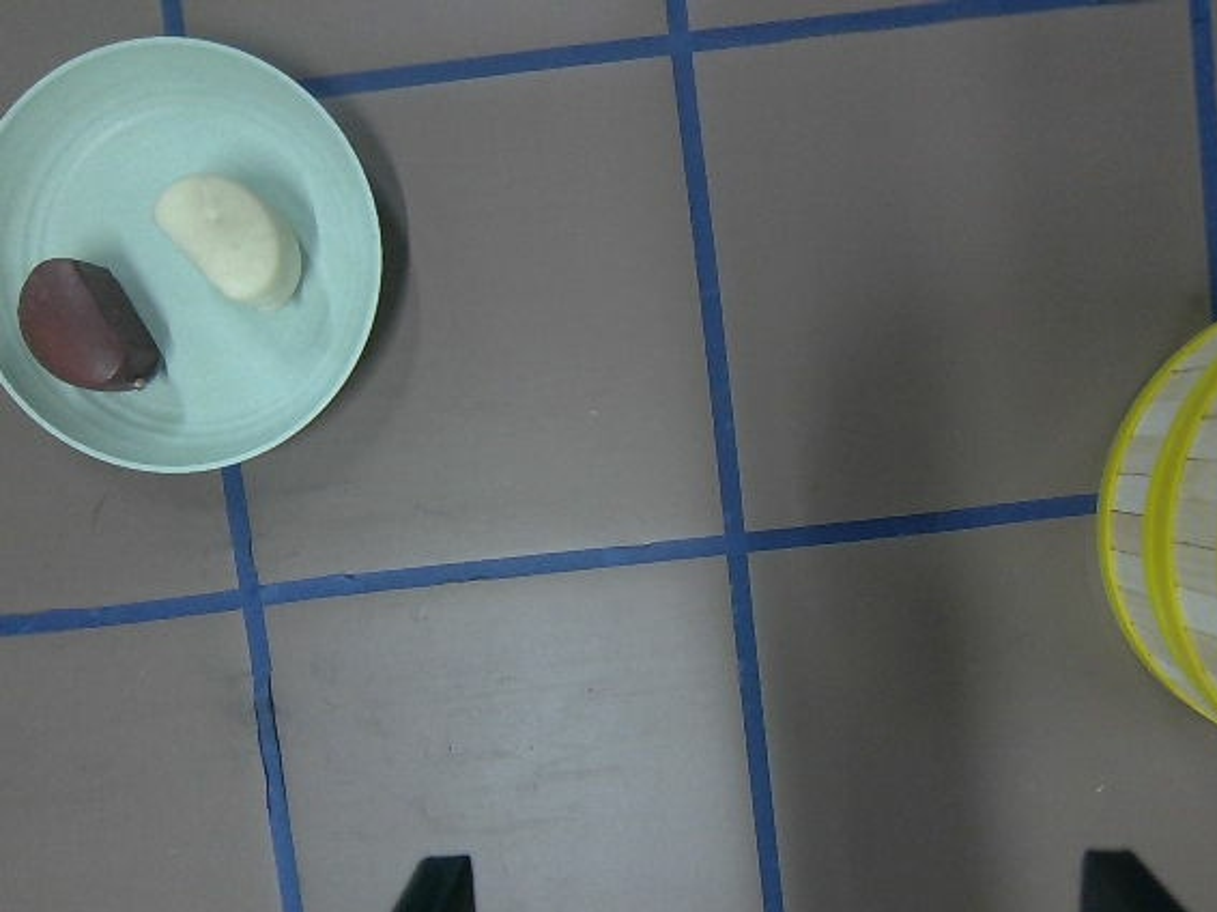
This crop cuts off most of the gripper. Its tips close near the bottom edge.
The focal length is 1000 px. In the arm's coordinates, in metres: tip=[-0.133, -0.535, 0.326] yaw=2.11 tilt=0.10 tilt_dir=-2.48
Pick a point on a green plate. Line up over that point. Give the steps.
Green plate: at (325, 366)
Spot straight below the gripper: (734, 628)
Gap right in the picture ≈ -0.193 m
Gap up in the picture ≈ 0.129 m
Picture right, in the arm's axes = (cos(yaw), sin(yaw)) = (cos(2.11), sin(2.11)) = (-0.513, 0.858)
Picture up, in the arm's axes = (-sin(yaw), cos(yaw)) = (-0.858, -0.513)
Move = gap right × picture right + gap up × picture up = -0.193 × (-0.513, 0.858) + 0.129 × (-0.858, -0.513) = (-0.012, -0.232) m
Goal = tip + move = (-0.133, -0.535) + (-0.012, -0.232) = (-0.145, -0.767) m
Length of the move = √((-0.012)² + (-0.232)²) = 0.232 m
Lined up before moving (within 0.02 m)? 0.232 ≥ 0.02, so no
